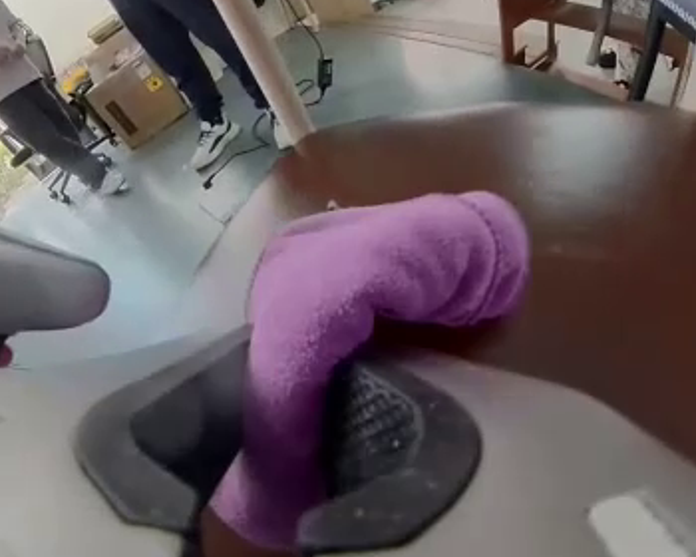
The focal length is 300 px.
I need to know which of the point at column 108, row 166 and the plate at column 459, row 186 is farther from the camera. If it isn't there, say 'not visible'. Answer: not visible
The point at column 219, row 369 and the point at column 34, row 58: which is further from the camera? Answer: It would be the point at column 34, row 58.
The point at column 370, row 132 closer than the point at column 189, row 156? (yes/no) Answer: Yes.
